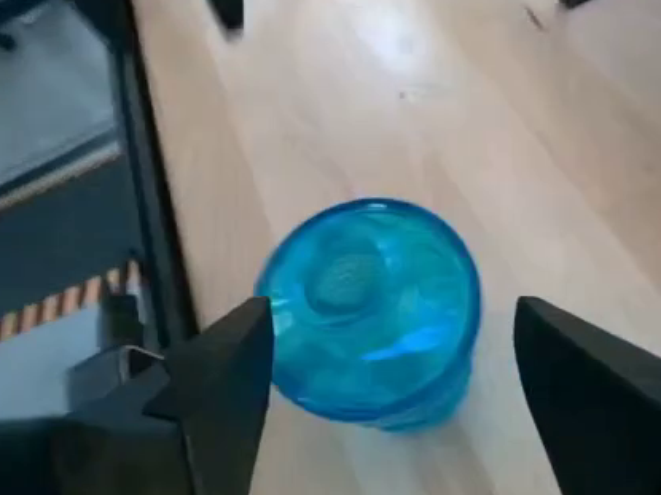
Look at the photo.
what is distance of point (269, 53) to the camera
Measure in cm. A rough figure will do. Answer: Approx. 35 centimetres.
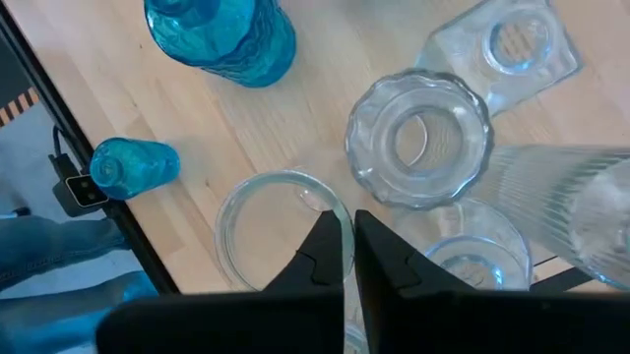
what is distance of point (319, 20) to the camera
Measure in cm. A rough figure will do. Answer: Approx. 37 centimetres.
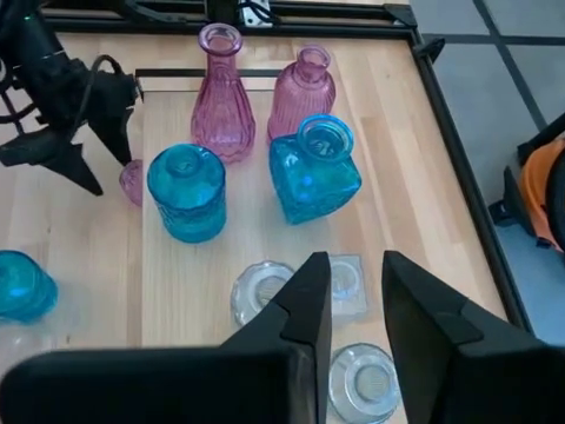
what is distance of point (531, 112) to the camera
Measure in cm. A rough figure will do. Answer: Approx. 192 centimetres.
